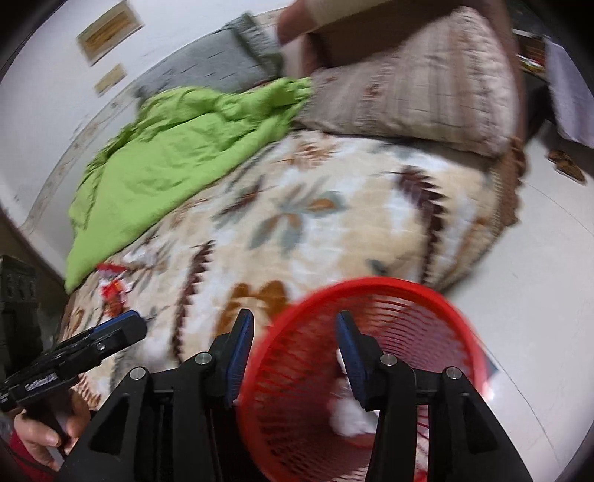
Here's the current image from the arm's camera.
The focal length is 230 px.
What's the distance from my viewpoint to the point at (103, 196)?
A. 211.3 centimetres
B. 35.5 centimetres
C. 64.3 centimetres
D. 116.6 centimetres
C

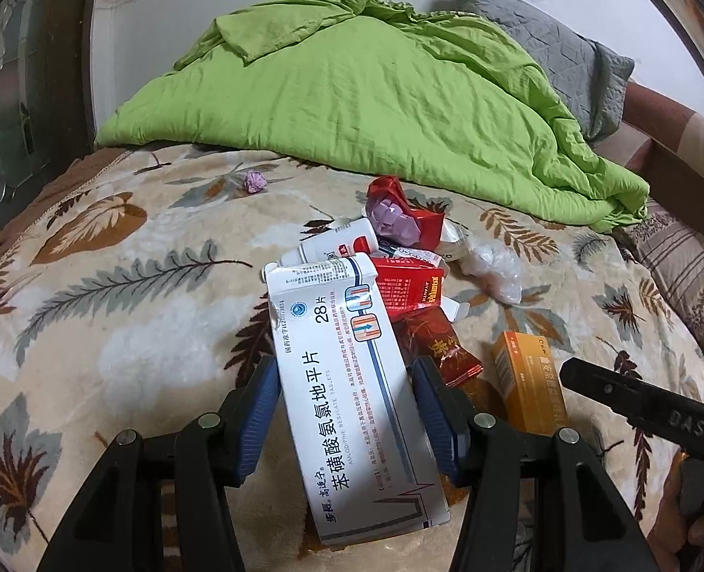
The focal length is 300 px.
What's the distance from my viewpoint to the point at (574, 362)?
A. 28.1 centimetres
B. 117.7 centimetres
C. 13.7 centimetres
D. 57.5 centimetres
C

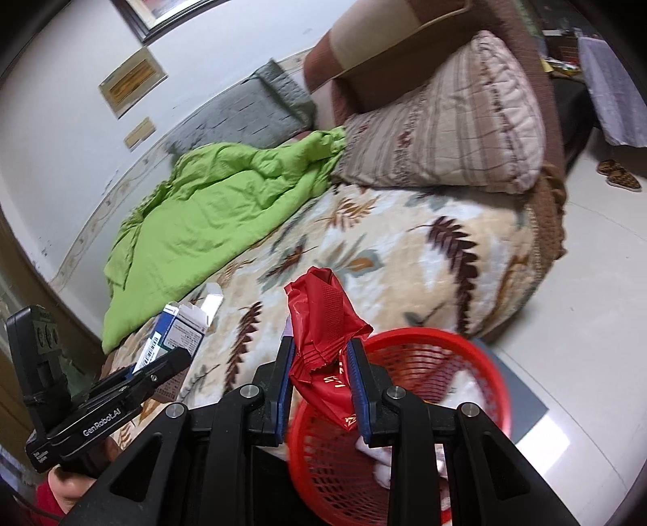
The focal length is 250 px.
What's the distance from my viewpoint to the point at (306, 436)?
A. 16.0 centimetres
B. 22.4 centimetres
B

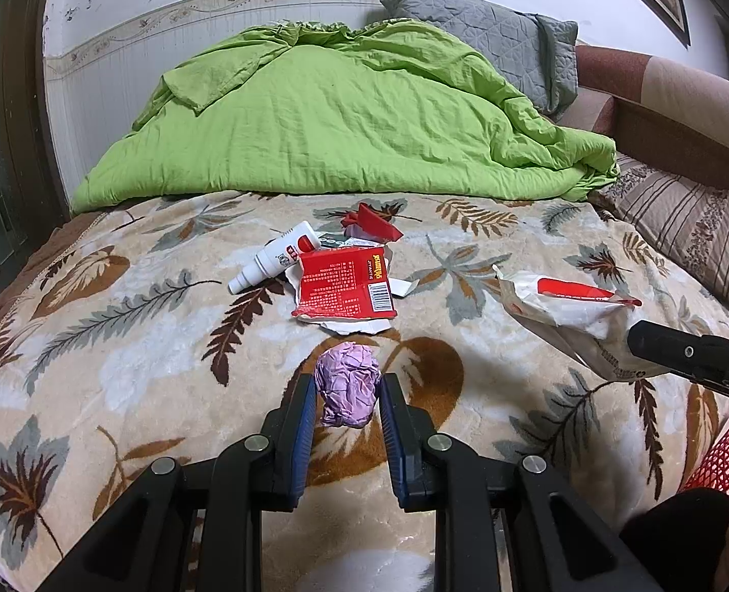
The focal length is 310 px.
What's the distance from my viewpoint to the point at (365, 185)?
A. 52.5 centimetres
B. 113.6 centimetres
A

